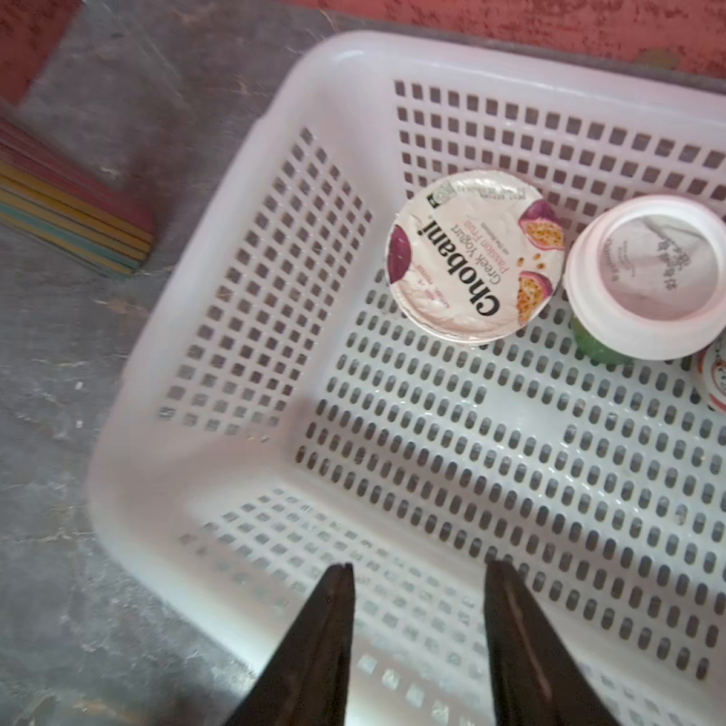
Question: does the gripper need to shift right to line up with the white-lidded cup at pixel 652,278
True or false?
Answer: True.

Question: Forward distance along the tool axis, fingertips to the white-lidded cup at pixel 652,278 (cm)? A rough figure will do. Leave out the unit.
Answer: 12

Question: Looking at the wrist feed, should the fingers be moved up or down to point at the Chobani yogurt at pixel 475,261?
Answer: up

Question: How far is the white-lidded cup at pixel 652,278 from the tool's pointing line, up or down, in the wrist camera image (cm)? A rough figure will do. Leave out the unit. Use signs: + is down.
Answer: -3

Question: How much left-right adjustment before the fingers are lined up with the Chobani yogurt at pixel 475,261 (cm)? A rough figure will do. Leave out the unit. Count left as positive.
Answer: -3

